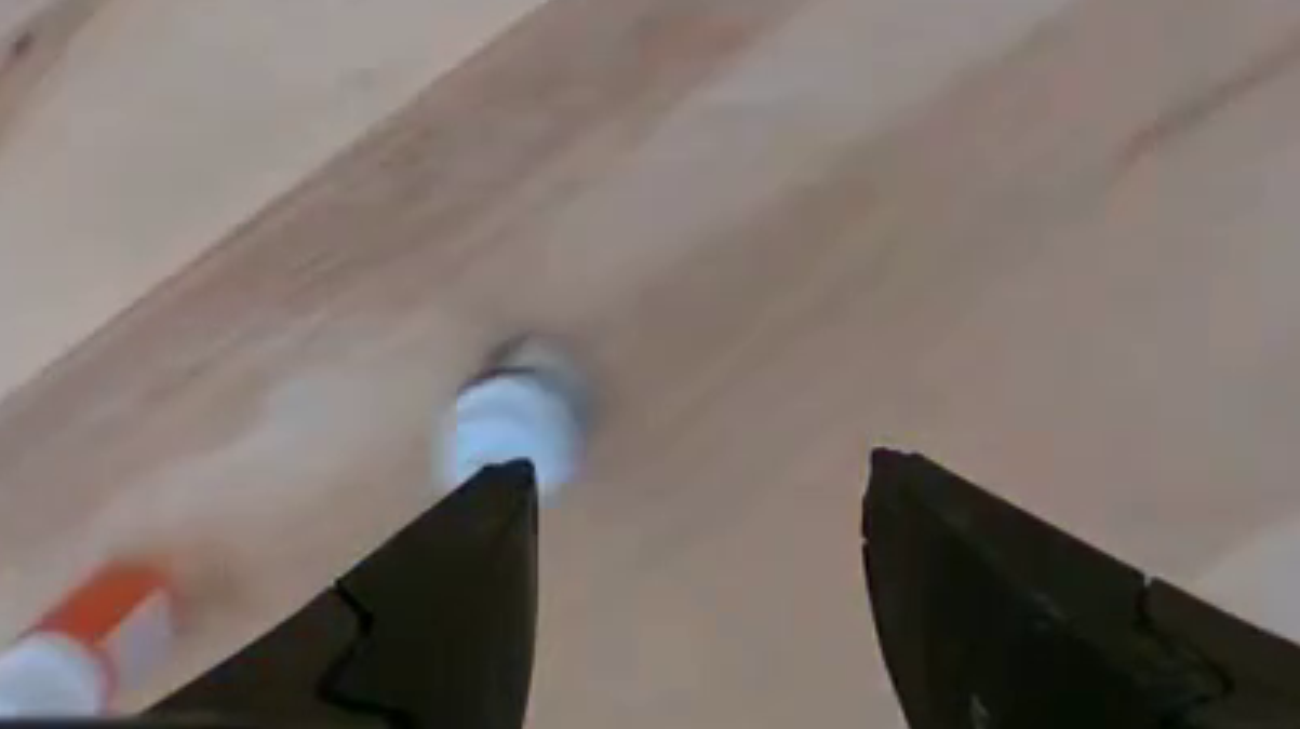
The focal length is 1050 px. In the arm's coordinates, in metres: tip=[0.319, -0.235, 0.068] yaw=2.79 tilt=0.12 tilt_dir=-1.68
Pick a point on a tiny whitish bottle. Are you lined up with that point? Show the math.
Tiny whitish bottle: at (513, 419)
Going straight down, the gripper lands at: (670, 327)
Error right in the picture: about -0.024 m
Error up in the picture: about -0.010 m
Picture right, in the arm's axes = (cos(yaw), sin(yaw)) = (cos(2.79), sin(2.79)) = (-0.939, 0.344)
Picture up, in the arm's axes = (-sin(yaw), cos(yaw)) = (-0.344, -0.939)
Move = error right * picture right + error up * picture up = -0.024 * (-0.939, 0.344) + (-0.010) * (-0.344, -0.939) = (0.026, 0.001) m
New position = tip + move = (0.319, -0.235) + (0.026, 0.001) = (0.345, -0.234) m
Length of the move = sqrt(0.026^2 + 0.001^2) = 0.026 m
Lined up (within 0.02 m)? 0.026 >= 0.02, so no
